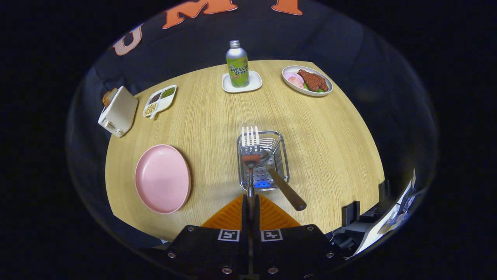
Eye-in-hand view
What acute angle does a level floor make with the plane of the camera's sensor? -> 25 deg
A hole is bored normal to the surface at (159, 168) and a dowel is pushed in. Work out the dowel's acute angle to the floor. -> 84 deg
